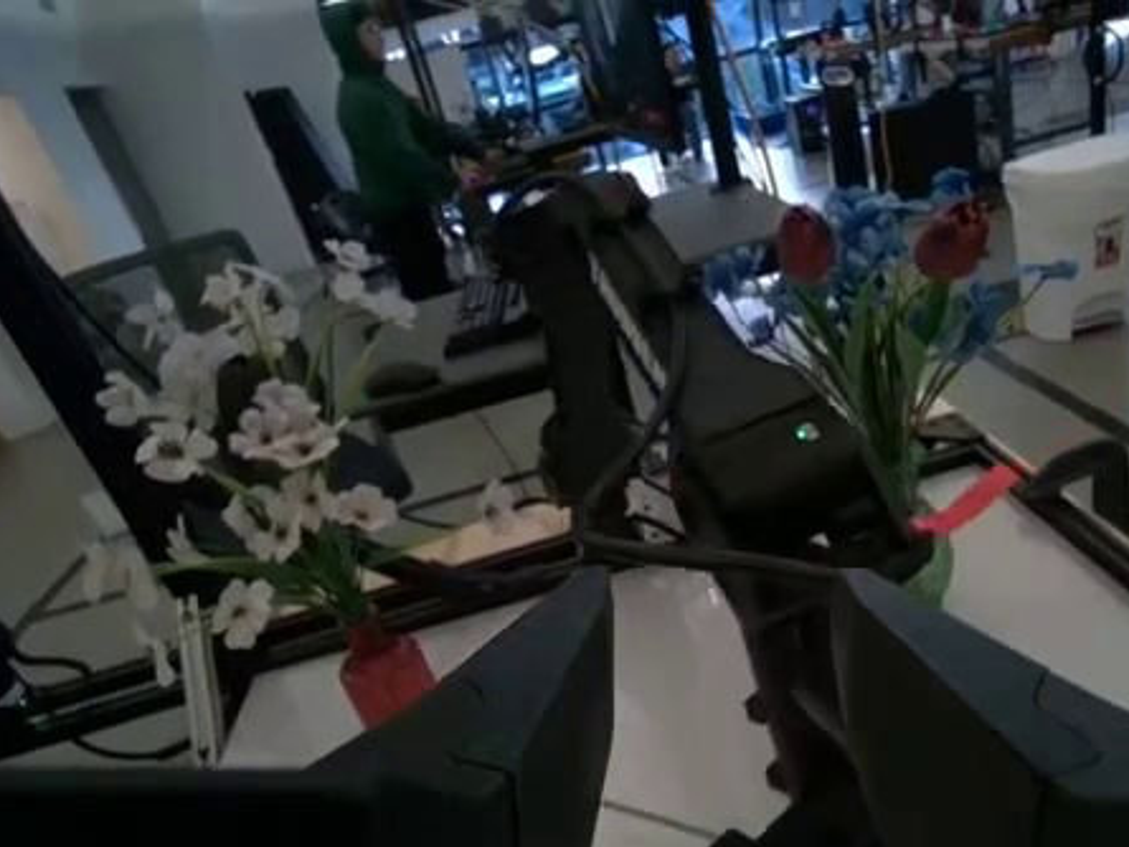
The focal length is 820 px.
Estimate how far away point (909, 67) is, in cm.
499.1
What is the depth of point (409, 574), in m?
0.749
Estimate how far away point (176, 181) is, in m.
5.199
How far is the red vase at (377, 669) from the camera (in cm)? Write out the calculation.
True size: about 5.8 cm
Edges: (345, 686), (420, 648)
Size in the image = sqrt((420 - 345)^2 + (686 - 648)^2) = 84 px
Distance = focal length * true size / size in the image = 820 * 5.8 / 84 = 56.6 cm
